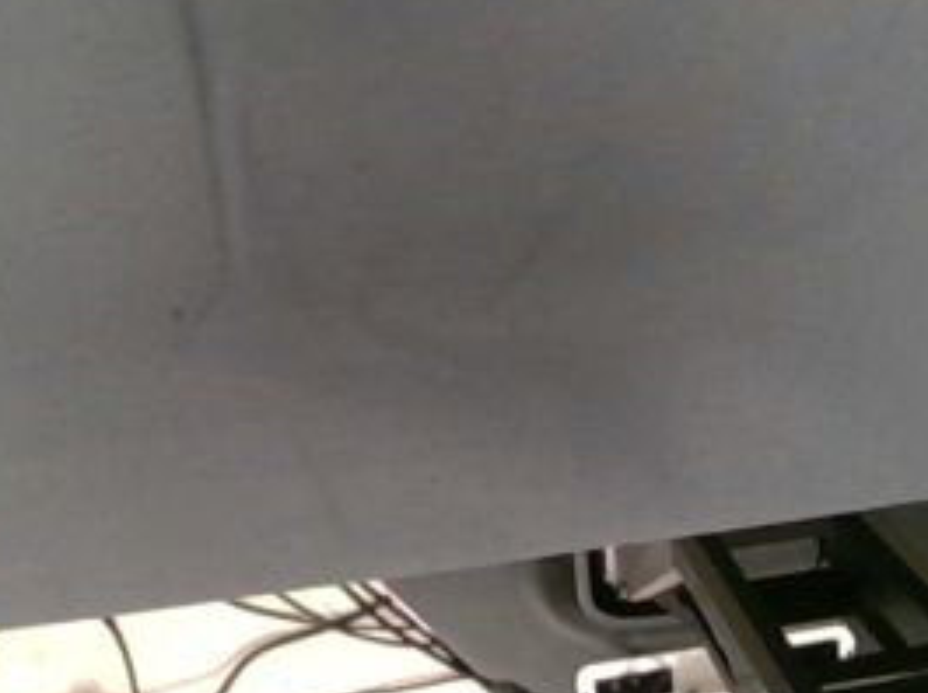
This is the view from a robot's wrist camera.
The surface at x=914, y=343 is 0.000 m above the work surface.
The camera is 0.212 m above the work surface.
